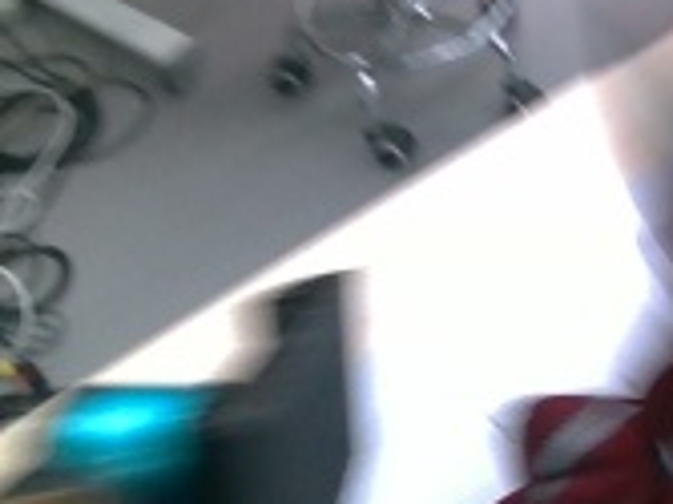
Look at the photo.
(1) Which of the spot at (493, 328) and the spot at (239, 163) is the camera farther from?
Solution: The spot at (239, 163)
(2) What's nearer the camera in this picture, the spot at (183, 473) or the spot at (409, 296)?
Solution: The spot at (183, 473)
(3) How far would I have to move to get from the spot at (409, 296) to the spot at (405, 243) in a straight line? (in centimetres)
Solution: Roughly 3.2 cm
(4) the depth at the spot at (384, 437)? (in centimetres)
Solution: Roughly 26.9 cm
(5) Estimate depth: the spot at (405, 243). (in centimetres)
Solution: Roughly 33.3 cm
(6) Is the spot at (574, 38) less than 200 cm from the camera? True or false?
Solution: True
